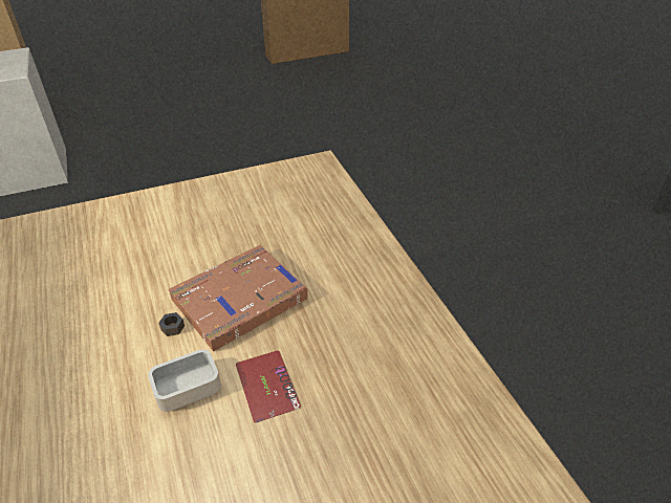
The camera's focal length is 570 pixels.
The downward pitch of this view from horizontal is 41°.
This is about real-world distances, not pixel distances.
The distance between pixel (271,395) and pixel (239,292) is 6.0 inches.
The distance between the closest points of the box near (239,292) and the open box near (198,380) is 0.6 inches.
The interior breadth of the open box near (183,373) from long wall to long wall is 1.6 inches.
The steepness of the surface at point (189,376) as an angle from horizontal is 0°.
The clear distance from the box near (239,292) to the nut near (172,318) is 0.3 inches.
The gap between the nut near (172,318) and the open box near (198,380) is 2.2 inches.
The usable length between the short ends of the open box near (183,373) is 2.5 inches.
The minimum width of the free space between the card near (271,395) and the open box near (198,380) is 0.9 inches.
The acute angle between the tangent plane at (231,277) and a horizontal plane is 0°.
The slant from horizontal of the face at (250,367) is 0°.
